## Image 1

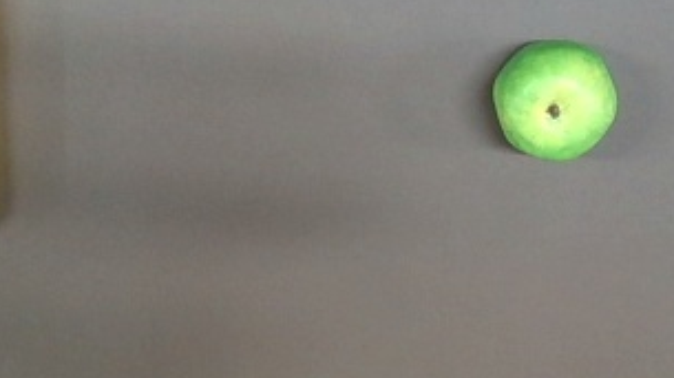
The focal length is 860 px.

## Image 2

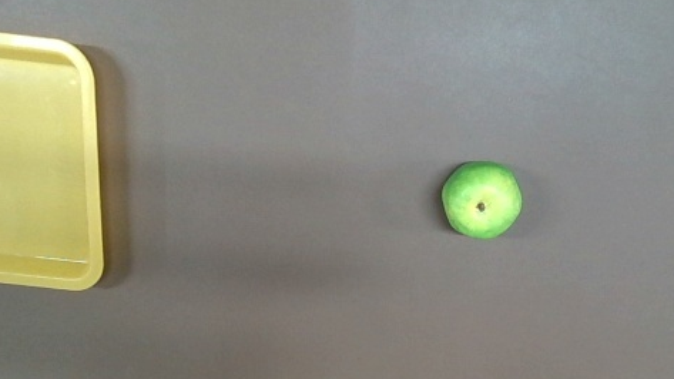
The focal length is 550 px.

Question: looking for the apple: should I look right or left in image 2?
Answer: right

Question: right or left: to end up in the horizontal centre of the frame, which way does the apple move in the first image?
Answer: left

